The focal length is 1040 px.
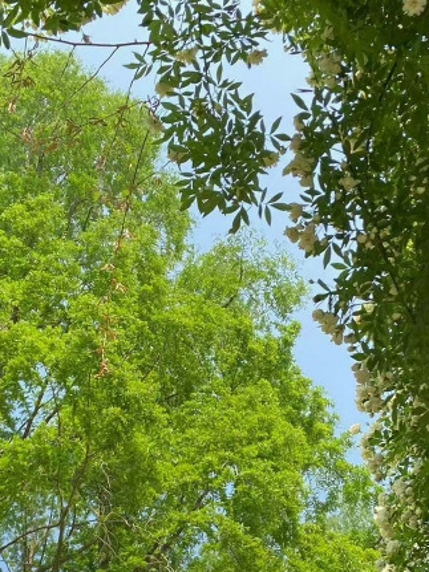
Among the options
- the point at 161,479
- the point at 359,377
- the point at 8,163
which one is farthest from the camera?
the point at 8,163

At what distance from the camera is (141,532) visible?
7.58 m

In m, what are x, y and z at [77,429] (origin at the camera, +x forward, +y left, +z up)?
(7.66, 1.02, -1.07)

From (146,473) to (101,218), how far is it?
2994 mm

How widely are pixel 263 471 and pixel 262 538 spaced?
914 millimetres

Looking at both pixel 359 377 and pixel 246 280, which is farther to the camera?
pixel 246 280

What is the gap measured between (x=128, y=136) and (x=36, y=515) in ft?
11.2

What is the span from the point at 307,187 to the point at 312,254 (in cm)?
14

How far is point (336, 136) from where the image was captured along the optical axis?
212cm

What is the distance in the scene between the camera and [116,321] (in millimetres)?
8067

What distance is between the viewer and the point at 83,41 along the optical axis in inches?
90.8

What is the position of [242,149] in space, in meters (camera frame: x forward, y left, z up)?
(2.17, -0.06, 0.28)

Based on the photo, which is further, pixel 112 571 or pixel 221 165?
pixel 112 571

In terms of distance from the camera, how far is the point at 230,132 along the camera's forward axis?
2189 millimetres

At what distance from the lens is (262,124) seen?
218 cm

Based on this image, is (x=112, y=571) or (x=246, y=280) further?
(x=246, y=280)

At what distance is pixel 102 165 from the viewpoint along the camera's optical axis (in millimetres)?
3303

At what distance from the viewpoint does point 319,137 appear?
2.12 meters

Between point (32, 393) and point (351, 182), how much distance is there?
7148 millimetres

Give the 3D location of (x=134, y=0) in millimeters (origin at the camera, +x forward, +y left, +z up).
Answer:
(2249, 170, 598)

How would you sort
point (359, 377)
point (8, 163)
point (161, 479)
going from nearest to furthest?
point (359, 377)
point (161, 479)
point (8, 163)

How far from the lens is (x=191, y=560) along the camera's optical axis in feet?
30.9

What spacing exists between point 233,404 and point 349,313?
6.73m
